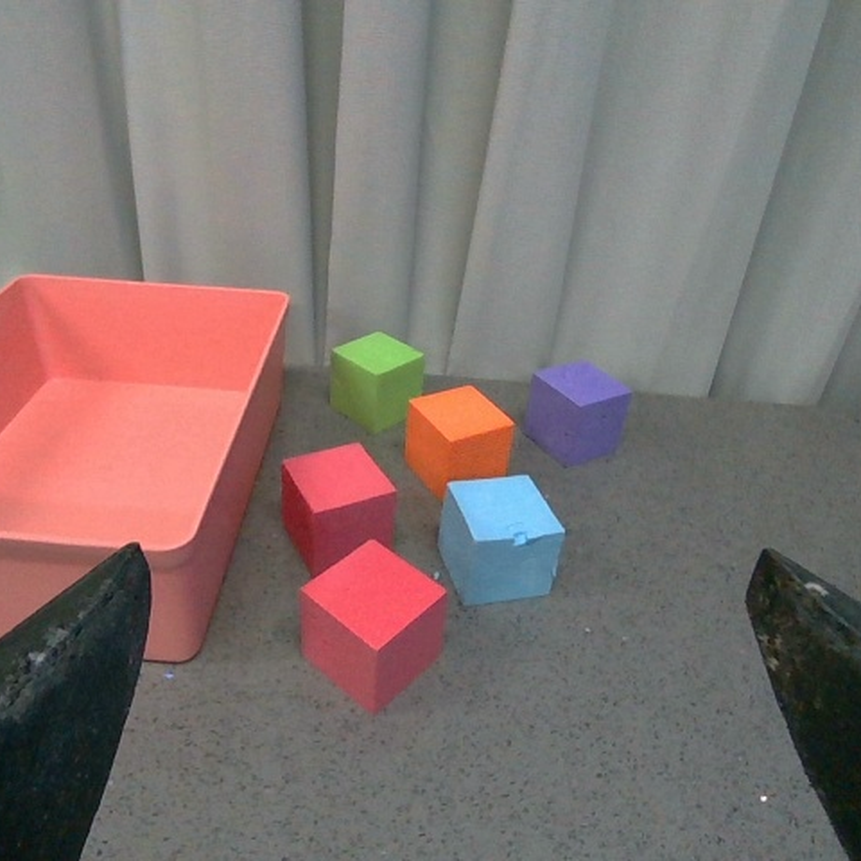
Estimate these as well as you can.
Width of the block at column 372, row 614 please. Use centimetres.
8.0 cm
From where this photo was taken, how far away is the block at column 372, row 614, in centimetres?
37.9 cm
